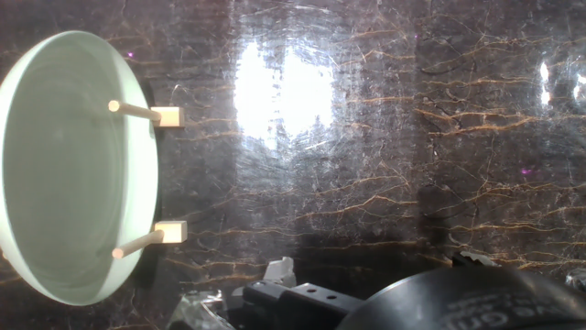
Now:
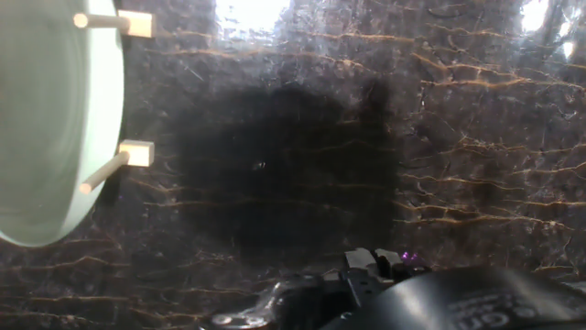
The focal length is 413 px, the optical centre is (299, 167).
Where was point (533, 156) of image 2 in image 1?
[564, 192]
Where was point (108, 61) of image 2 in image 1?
[144, 150]
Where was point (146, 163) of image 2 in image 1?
[179, 239]
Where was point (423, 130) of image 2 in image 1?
[442, 179]
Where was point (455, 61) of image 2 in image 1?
[458, 111]
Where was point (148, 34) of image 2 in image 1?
[177, 123]
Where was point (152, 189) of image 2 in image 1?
[186, 267]
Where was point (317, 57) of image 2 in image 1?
[326, 124]
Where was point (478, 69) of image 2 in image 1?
[483, 114]
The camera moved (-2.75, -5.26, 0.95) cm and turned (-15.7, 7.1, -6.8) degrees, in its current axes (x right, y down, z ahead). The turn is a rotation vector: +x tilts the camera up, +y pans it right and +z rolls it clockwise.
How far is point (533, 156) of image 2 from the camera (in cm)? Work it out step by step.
In image 1: (564, 192)
Lens distortion: small
With the camera's turn undone = (564, 192) rotated by (15.7, -7.1, 6.8) degrees = (501, 107)
Parallax in y = 107 - 156 = -49 px
Pixels from centre = 107 - 167 = -60 px
Depth = (focal length * move down - pixels from centre * move ahead) / parallax = (413 * (-5.26) - (-60) * 0.95) / (-49) = (-2172.38 - (-57)) / (-49) = -2115.38 / (-49) = 43.2 cm
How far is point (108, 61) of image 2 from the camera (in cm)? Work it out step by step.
In image 1: (144, 150)
Lens distortion: small
With the camera's turn undone = (144, 150) rotated by (15.7, -7.1, 6.8) degrees = (82, 4)
Parallax in y = 4 - 61 = -57 px
Pixels from centre = 4 - 167 = -163 px
Depth = (focal length * move down - pixels from centre * move ahead) / parallax = (413 * (-5.26) - (-163) * 0.95) / (-57) = (-2172.38 - (-154.85)) / (-57) = -2017.53 / (-57) = 35.4 cm
